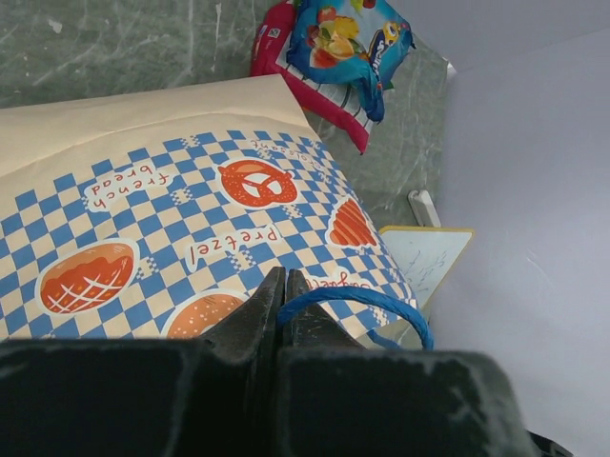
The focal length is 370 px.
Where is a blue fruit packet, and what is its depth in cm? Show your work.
Location: (346, 42)
Edges: (295, 23), (396, 68)
Size in the image = √((396 − 295)² + (68 − 23)²) = 111 px
Real size ≈ 15.7 cm
Depth = focal length × real size ÷ size in the image = 370 × 15.7 ÷ 111 = 52.3 cm
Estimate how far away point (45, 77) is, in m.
0.383
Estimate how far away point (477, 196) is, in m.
0.869
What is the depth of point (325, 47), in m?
0.482
